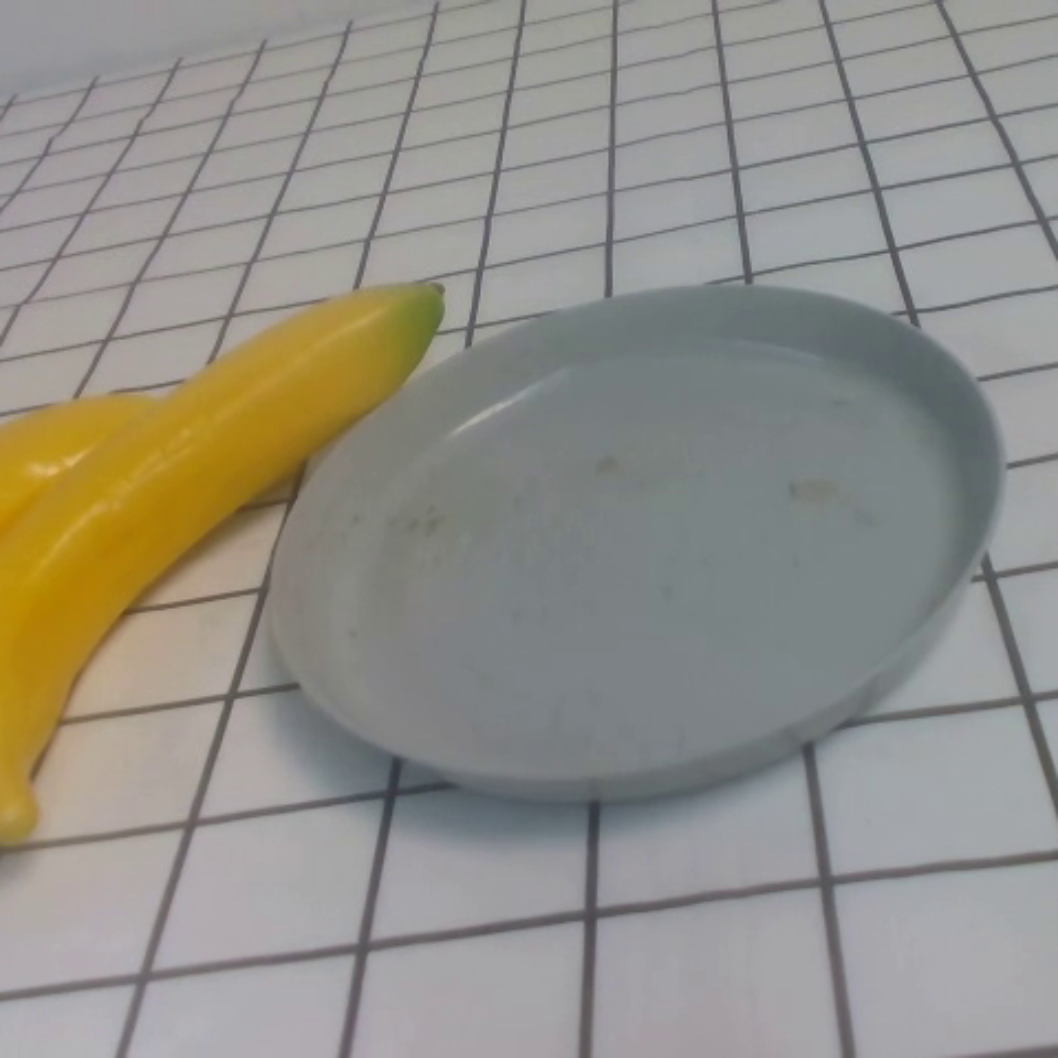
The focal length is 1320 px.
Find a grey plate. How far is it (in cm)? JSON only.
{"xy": [644, 530], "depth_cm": 34.4}
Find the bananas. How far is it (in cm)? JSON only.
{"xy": [181, 474], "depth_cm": 35.2}
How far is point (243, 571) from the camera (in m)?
0.368
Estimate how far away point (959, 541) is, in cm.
31.2
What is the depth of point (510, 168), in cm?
53.1
